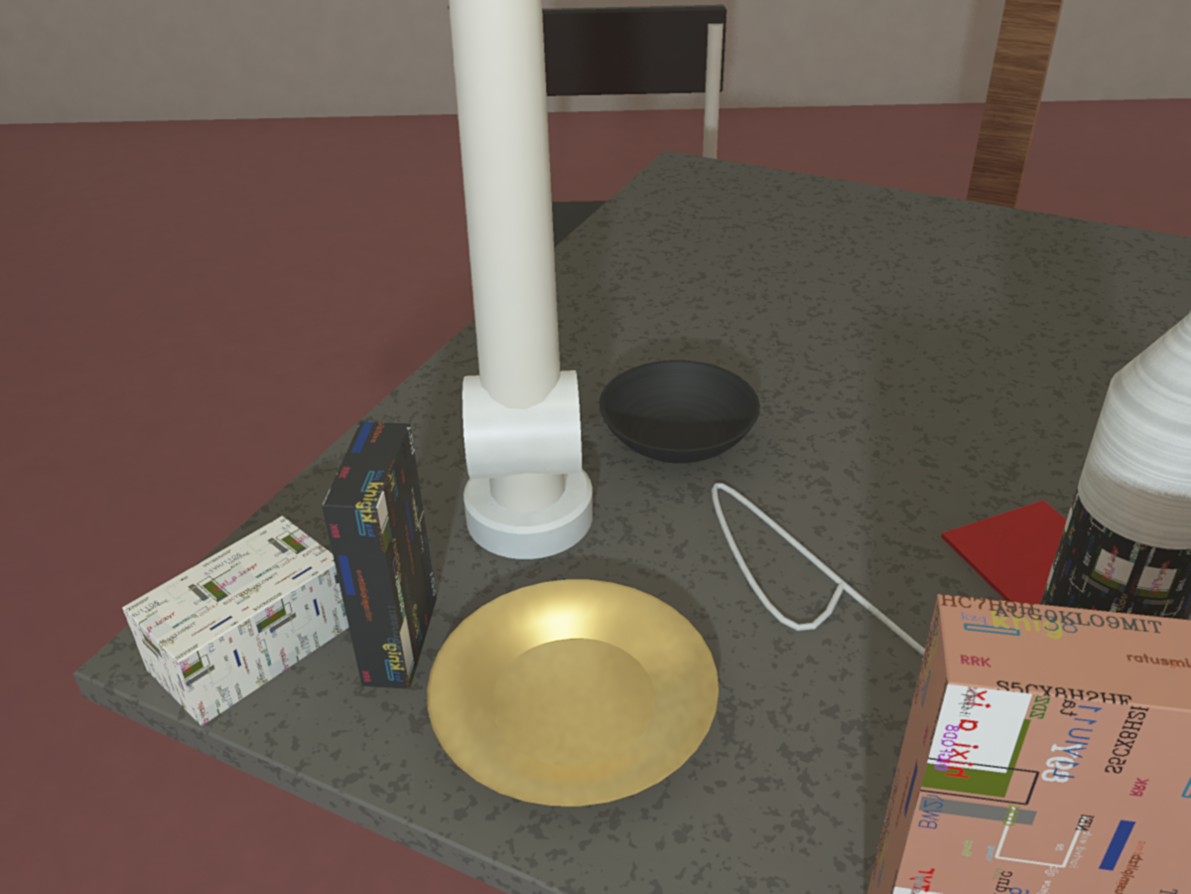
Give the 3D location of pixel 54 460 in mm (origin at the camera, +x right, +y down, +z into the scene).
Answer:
(-1178, 29, 2364)

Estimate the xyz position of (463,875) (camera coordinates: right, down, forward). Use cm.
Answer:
(-19.0, 61.3, 155.4)

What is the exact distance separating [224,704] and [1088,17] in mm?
4039

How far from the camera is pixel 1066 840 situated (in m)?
0.48

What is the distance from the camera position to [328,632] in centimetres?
80.9

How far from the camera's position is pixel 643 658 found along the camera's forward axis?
0.79 meters

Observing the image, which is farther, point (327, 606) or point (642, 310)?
point (642, 310)

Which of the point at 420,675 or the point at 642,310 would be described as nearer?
the point at 420,675

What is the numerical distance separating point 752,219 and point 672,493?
1.844 feet

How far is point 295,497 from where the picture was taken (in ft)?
3.12

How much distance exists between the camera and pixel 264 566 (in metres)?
0.78

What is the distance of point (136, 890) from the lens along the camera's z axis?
5.069 ft

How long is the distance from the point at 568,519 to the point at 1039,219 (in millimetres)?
836

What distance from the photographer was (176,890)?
1.54 meters

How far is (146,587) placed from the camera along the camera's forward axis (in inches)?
80.32

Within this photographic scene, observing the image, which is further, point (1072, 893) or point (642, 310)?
point (642, 310)

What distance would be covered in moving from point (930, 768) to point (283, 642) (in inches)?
18.89
